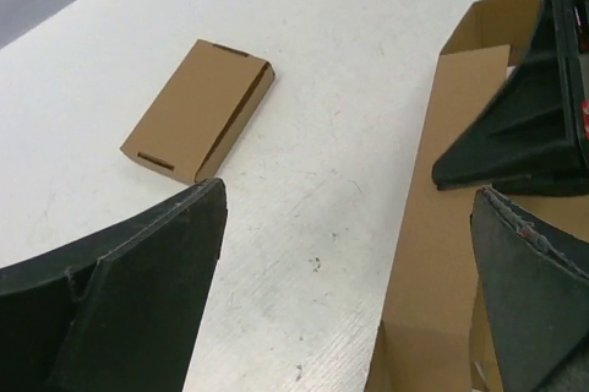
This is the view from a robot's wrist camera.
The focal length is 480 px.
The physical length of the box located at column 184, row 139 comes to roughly 13cm.
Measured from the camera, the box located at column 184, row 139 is 42cm away.
